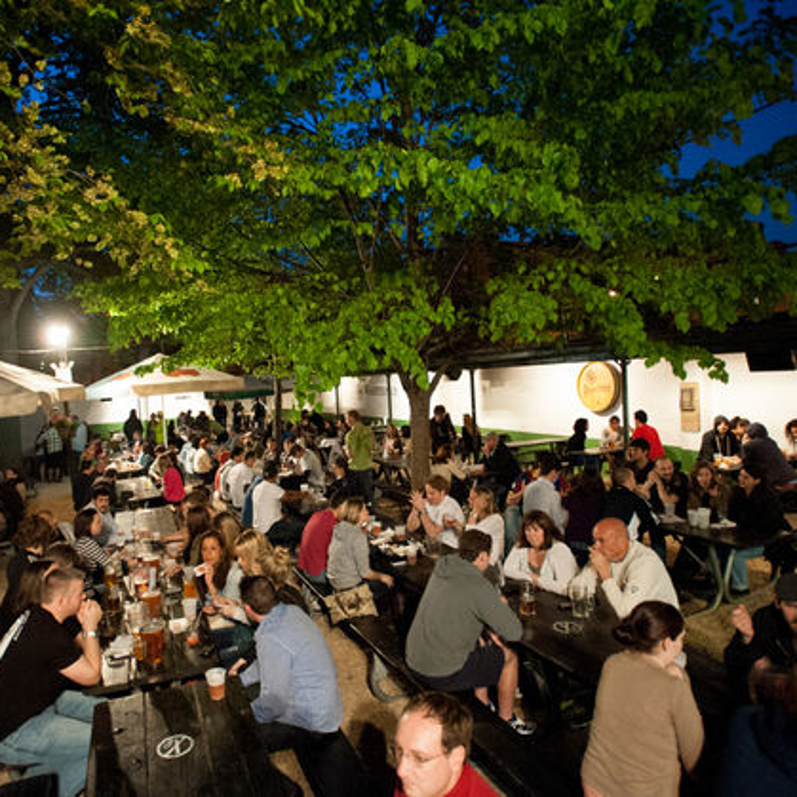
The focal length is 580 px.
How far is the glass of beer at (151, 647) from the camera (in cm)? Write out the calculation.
Opposite edges: (151, 620), (153, 669)
Real size ≈ 37.4 cm
Size in the image = √((153 - 151)² + (669 - 620)²) = 49 px
Distance from the camera = focal length × real size / size in the image = 580 × 37.4 / 49 = 442.7 cm
